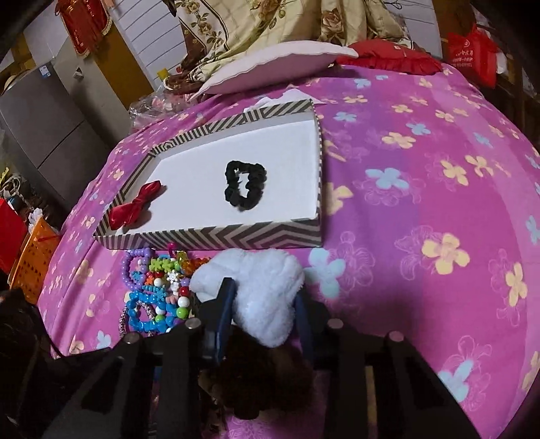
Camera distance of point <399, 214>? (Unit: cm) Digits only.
15
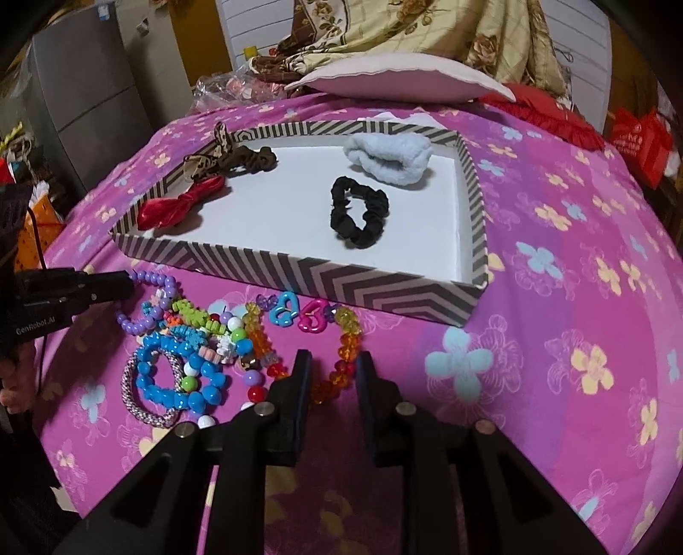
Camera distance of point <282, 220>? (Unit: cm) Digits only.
21
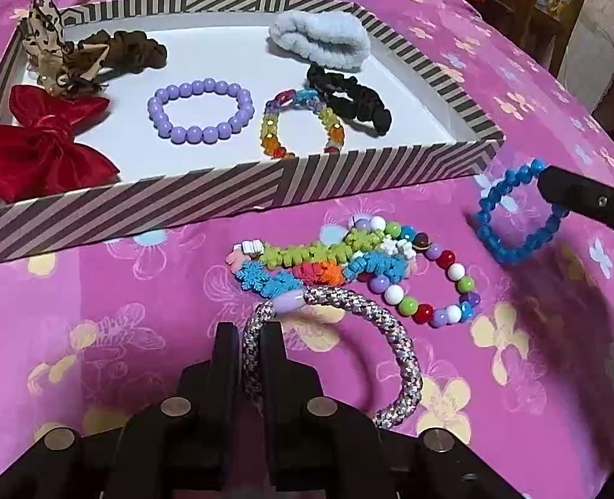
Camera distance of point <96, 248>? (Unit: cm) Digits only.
15
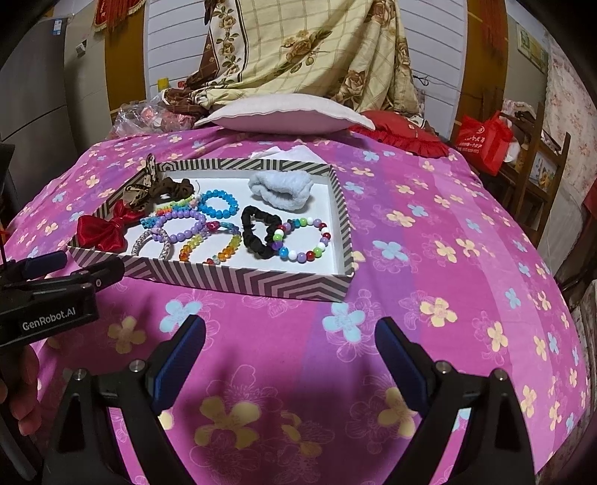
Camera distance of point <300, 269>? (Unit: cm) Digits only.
23
